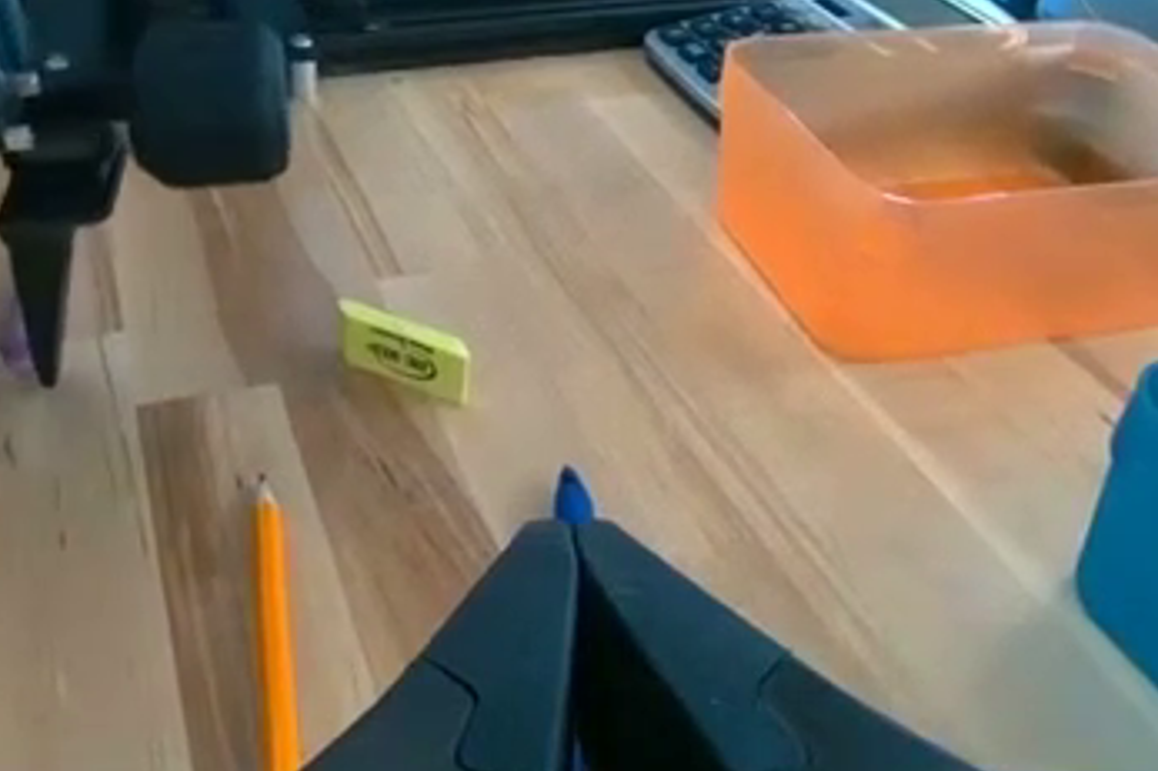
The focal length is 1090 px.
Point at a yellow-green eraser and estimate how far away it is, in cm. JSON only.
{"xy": [405, 352], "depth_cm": 34.0}
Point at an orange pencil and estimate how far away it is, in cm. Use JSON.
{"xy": [278, 625], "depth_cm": 26.5}
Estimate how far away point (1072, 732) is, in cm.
26.0
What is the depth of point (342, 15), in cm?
52.9
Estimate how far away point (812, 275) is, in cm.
37.0
